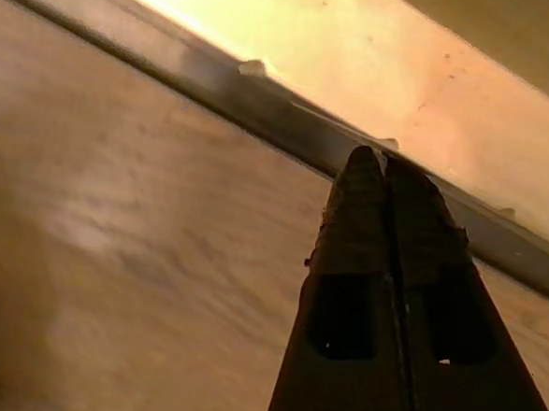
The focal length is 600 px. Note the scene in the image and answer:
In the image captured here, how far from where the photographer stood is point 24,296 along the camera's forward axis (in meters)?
0.526

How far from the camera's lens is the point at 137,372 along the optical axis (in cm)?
54.5

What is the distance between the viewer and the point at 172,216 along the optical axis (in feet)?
1.721

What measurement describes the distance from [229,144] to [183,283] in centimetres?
12.8

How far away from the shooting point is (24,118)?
1.645 ft

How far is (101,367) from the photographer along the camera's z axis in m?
0.541

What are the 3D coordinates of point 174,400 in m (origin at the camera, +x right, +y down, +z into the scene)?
(-0.089, 0.176, 0.552)

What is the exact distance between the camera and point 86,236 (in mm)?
521

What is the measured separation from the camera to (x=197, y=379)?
550mm

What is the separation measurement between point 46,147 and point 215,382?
0.251m

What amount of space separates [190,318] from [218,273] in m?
0.047

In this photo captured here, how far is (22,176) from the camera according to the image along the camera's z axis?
20.02 inches

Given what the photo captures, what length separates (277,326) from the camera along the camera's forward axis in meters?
0.547

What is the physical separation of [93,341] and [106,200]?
0.410 ft

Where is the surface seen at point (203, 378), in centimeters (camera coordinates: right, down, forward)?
(-6.3, 15.7, 55.1)

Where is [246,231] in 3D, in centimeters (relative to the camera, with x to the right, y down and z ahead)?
(-2.3, 2.3, 53.3)

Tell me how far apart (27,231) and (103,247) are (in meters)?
0.061

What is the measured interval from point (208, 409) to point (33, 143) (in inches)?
10.91
